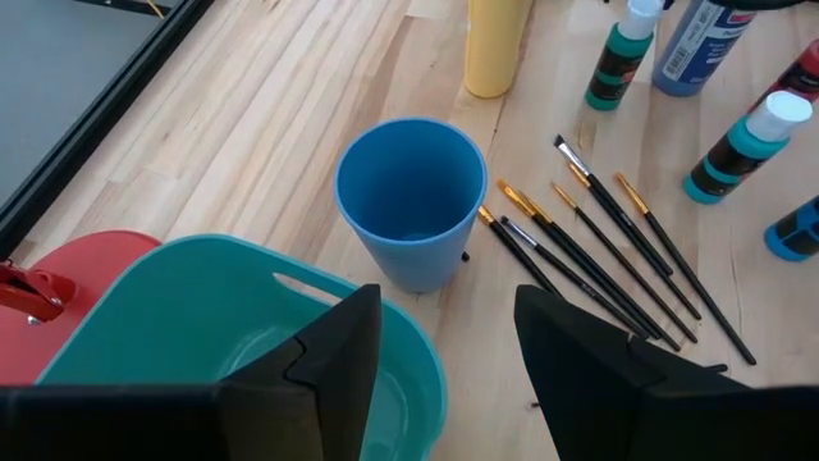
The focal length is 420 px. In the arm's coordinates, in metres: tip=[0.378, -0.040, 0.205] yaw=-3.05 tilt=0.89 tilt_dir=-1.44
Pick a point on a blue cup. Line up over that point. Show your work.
Blue cup: pixel (411, 173)
Going straight down, the gripper lands at: (445, 377)
Gap right in the image: about -0.018 m
Gap up in the image: about 0.143 m
Image right, in the arm's axes = (cos(yaw), sin(yaw)) = (cos(-3.05), sin(-3.05)) = (-0.996, -0.091)
Image up, in the arm's axes = (-sin(yaw), cos(yaw)) = (0.091, -0.996)
Move = gap right * image right + gap up * image up = -0.018 * (-0.996, -0.091) + 0.143 * (0.091, -0.996) = (0.031, -0.141) m
New position = tip + move = (0.378, -0.040) + (0.031, -0.141) = (0.409, -0.181) m
Distance to move = sqrt(0.031^2 + (-0.141)^2) = 0.144 m
Lined up to begin with (within 0.02 m)? 0.144 >= 0.02, so no
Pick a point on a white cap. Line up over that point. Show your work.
White cap: pixel (783, 110)
Going straight down, the gripper lands at: (445, 377)
Gap right in the image: about 0.226 m
Gap up in the image: about 0.165 m
Image right, in the arm's axes = (cos(yaw), sin(yaw)) = (cos(-3.05), sin(-3.05)) = (-0.996, -0.091)
Image up, in the arm's axes = (-sin(yaw), cos(yaw)) = (0.091, -0.996)
Move = gap right * image right + gap up * image up = 0.226 * (-0.996, -0.091) + 0.165 * (0.091, -0.996) = (-0.210, -0.185) m
New position = tip + move = (0.378, -0.040) + (-0.210, -0.185) = (0.168, -0.225) m
Distance to move = sqrt((-0.210)^2 + (-0.185)^2) = 0.280 m
Lined up to begin with (within 0.02 m)? 0.280 >= 0.02, so no
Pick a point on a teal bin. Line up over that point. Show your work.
Teal bin: pixel (197, 309)
Going straight down, the gripper lands at: (445, 377)
Gap right in the image: about -0.159 m
Gap up in the image: about 0.056 m
Image right, in the arm's axes = (cos(yaw), sin(yaw)) = (cos(-3.05), sin(-3.05)) = (-0.996, -0.091)
Image up, in the arm's axes = (-sin(yaw), cos(yaw)) = (0.091, -0.996)
Move = gap right * image right + gap up * image up = -0.159 * (-0.996, -0.091) + 0.056 * (0.091, -0.996) = (0.163, -0.041) m
New position = tip + move = (0.378, -0.040) + (0.163, -0.041) = (0.541, -0.081) m
Distance to move = sqrt(0.163^2 + (-0.041)^2) = 0.168 m
Lined up to begin with (within 0.02 m)? 0.168 >= 0.02, so no
